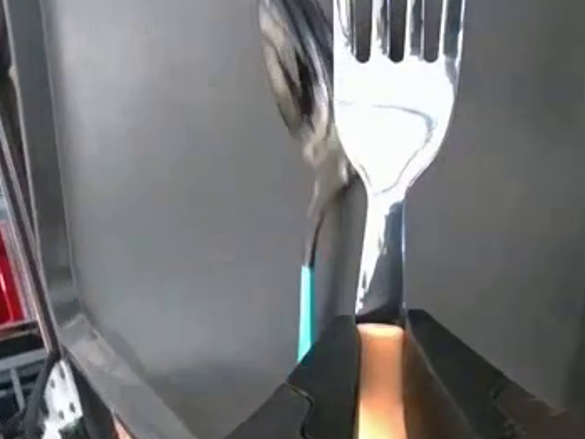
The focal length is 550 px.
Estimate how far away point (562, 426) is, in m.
0.063
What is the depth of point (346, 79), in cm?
10.3
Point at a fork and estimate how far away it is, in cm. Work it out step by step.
Pixel: (394, 96)
Edge pixels: (337, 131), (445, 131)
Apparent size = 445 − 337 = 108 px
Physical size ≈ 2.0 cm
Depth = focal length × physical size ÷ apparent size = 550 × 2.0 ÷ 108 = 10.2 cm
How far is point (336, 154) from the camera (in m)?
0.174
